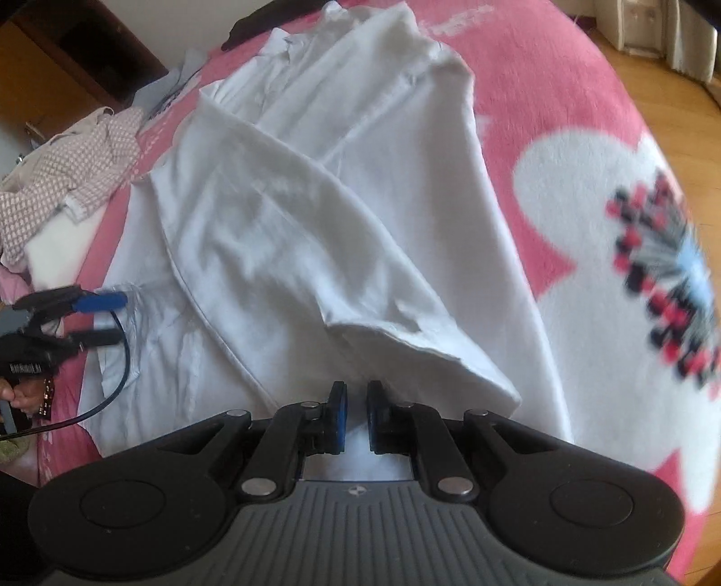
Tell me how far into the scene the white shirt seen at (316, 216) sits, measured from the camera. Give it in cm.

That's 19.3 cm.

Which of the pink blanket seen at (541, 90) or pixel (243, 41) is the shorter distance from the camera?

The pink blanket seen at (541, 90) is the nearer one.

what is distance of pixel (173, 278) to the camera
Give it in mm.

About 266 mm.

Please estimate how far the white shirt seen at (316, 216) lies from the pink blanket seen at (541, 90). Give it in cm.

I get 19.4 cm.

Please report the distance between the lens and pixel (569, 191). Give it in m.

Roughly 0.153 m from the viewpoint.

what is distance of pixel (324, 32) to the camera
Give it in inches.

The camera is 13.8 in from pixel (324, 32).

